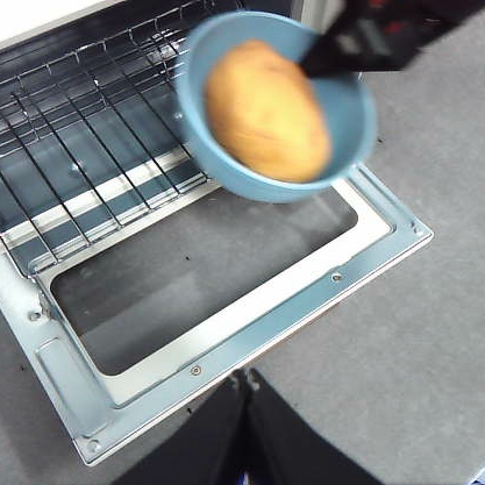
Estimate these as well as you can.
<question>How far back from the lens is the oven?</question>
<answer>15.9 inches</answer>
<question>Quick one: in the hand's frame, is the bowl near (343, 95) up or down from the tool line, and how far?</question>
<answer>Up by 2.4 inches</answer>
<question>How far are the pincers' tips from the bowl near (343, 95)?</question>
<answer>11.4 inches</answer>
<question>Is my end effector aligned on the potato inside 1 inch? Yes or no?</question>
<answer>No</answer>
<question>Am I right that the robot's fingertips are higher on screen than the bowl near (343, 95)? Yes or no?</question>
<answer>No</answer>
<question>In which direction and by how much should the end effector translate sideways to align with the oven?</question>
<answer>Left by 4.3 inches</answer>
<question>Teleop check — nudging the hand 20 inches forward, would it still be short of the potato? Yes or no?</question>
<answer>No</answer>
